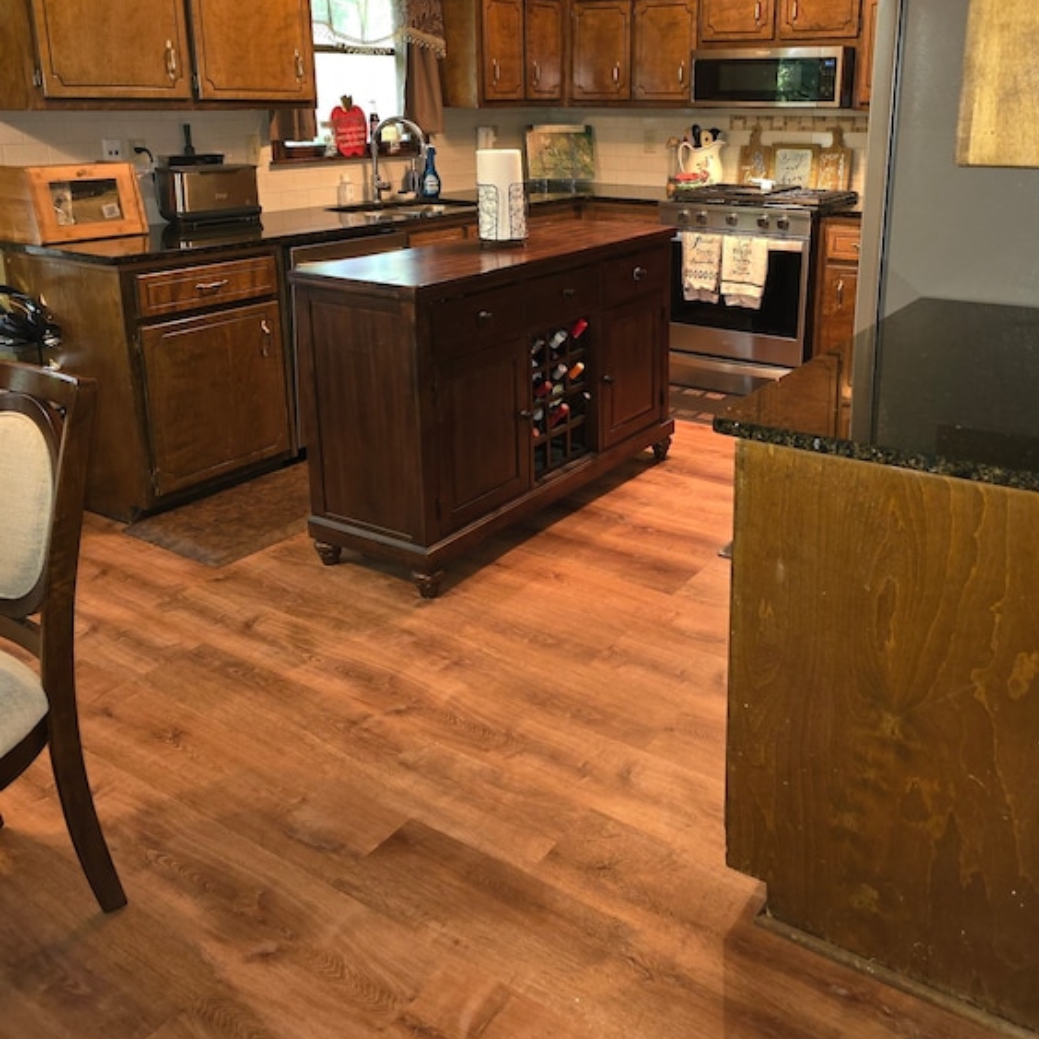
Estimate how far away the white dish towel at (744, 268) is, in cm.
473.8
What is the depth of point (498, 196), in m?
3.33
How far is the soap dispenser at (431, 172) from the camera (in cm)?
487.5
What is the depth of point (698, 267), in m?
4.84
